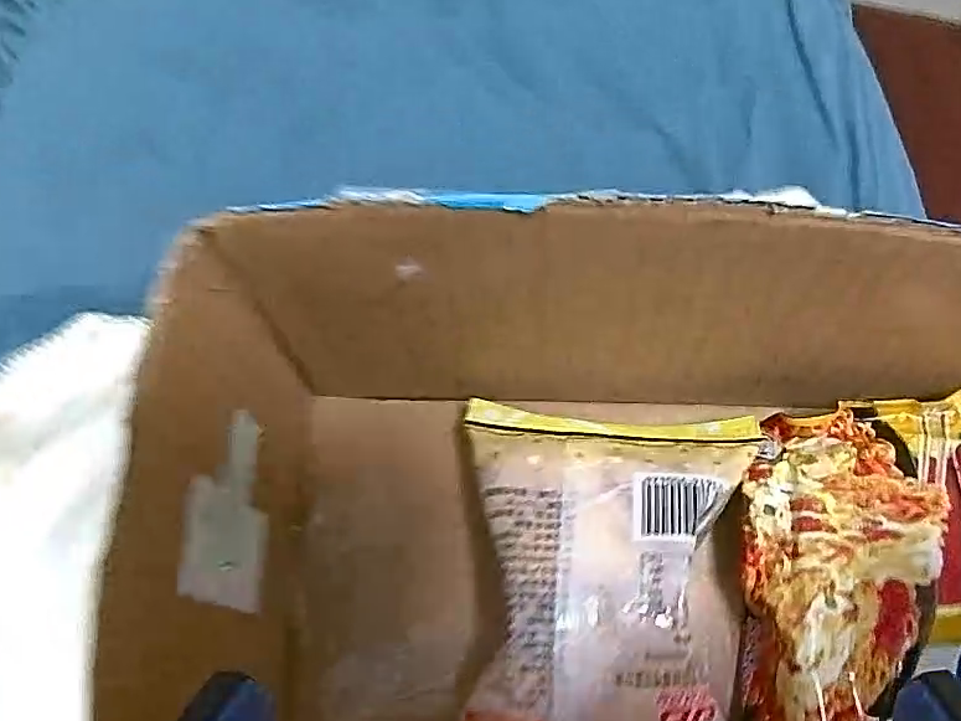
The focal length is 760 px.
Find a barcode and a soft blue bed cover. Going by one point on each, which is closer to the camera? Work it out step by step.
Barcode: at (673, 506), depth ≈ 20.1 cm
Soft blue bed cover: at (389, 21), depth ≈ 73.9 cm
Comparison: 20.1 < 73.9
Closer to the camera: barcode
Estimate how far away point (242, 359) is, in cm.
18.6
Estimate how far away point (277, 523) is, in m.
0.213
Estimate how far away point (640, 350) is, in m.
0.218
